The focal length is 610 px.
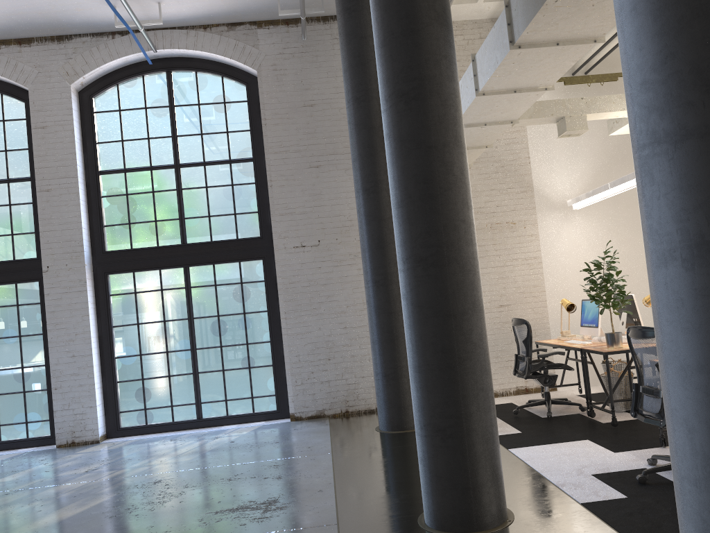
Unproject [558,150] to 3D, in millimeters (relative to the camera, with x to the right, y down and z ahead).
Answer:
(2820, -1732, 8521)

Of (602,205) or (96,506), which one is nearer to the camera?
(96,506)

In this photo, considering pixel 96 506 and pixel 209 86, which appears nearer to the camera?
pixel 96 506

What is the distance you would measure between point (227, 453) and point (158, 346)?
2425 mm

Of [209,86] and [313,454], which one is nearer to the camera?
[313,454]

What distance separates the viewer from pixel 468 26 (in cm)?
855

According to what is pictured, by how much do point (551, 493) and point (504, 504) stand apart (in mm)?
603

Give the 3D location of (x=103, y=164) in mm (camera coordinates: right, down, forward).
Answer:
(-3467, -1532, 8480)

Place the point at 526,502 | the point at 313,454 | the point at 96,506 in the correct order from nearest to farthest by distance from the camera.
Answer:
1. the point at 526,502
2. the point at 96,506
3. the point at 313,454

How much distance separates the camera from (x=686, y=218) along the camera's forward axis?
889mm

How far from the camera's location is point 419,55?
12.6 feet

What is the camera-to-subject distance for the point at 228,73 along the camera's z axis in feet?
28.2

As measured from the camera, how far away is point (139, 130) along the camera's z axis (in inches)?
336

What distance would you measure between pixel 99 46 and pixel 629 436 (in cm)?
791

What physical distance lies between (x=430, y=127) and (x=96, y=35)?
6.36 metres

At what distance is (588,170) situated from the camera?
8.53 meters

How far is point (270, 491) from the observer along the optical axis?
16.5 ft

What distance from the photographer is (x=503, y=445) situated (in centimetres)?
571

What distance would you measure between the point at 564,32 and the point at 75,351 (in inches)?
273

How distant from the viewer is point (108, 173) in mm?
8463

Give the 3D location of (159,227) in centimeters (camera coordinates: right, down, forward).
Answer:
(-269, -66, 847)

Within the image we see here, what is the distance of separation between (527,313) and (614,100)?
10.4 ft

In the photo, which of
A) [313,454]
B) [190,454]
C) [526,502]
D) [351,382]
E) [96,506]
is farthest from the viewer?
[351,382]
